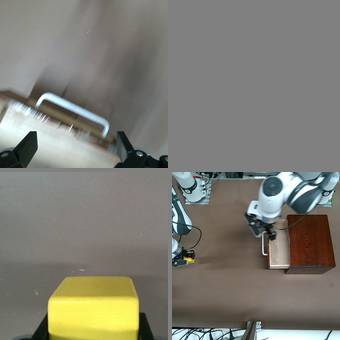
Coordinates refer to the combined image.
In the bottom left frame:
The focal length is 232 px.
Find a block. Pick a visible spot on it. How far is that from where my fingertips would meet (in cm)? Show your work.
Where the fingertips would meet: at (98, 325), depth ~ 16.4 cm
Block: at (94, 327), depth ~ 13.2 cm
Ahead = object depth - fingertip depth = 13.2 - 16.4 = -3.2 cm
Right of the fingertips ~ 0.0 cm
Down from the fingertips ~ -1.0 cm
Distance = sqrt(ahead**2 + right**2 + down**2) = sqrt((-3.2)**2 + 0.0**2 + (-1.0)**2) = 3.4 cm
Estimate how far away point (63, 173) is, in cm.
22.2
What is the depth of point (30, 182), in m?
0.22
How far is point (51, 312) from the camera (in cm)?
13.0
